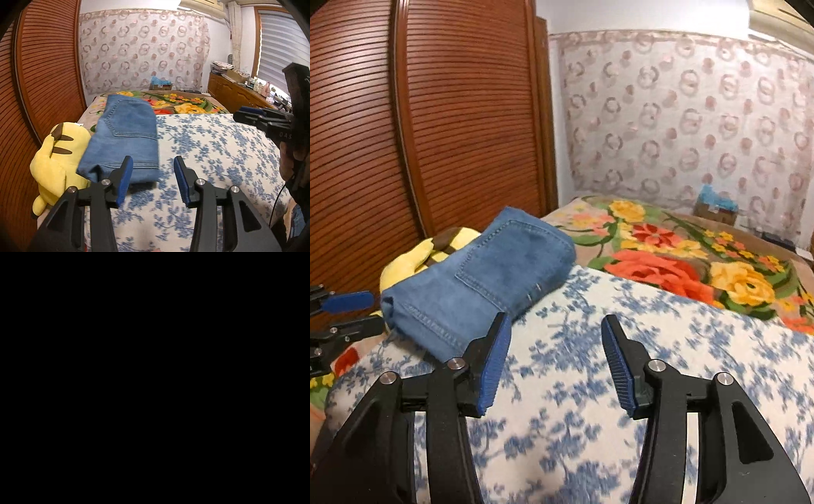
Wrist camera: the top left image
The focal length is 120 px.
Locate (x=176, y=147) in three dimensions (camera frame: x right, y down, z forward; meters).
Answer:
(0.061, 0.052, 0.313)

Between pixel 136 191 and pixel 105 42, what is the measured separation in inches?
82.71

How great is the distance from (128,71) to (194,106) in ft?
4.318

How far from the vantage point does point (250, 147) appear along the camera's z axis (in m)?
0.313

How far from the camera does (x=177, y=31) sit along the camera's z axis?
4.872 ft

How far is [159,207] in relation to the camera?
0.187 m

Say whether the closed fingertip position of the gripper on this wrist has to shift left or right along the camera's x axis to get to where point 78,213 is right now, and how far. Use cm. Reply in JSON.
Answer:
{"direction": "left", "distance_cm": 4.8}

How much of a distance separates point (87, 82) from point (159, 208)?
2.230m

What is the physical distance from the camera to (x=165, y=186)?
8.81 inches

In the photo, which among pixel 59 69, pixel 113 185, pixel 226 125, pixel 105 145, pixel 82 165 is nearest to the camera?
pixel 113 185

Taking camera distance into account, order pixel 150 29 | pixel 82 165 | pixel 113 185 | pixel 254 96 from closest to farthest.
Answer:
pixel 113 185 < pixel 82 165 < pixel 254 96 < pixel 150 29

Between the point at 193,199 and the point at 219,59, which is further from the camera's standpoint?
the point at 219,59

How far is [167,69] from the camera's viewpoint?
191.3 centimetres

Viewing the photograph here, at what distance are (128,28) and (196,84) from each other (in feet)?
5.265

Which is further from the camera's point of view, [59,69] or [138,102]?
[59,69]

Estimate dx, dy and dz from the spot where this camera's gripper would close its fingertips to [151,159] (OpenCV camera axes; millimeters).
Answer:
(-5, 26, 100)

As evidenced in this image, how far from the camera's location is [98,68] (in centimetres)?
167.7

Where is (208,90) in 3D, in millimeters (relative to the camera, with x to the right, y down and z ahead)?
(1130, -785, 2218)

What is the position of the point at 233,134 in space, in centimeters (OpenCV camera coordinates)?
(28.8, 2.3, 36.6)

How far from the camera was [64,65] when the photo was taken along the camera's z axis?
0.628 meters

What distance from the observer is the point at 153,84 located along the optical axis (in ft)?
6.266

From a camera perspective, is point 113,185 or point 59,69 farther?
point 59,69

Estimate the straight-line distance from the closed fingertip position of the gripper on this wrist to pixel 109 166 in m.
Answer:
0.094

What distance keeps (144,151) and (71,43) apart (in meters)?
1.123

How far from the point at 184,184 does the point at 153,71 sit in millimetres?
2099

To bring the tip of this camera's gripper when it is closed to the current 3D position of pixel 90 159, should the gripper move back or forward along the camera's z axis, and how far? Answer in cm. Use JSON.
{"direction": "forward", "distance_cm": 5.1}

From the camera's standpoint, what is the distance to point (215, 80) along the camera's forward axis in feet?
6.271
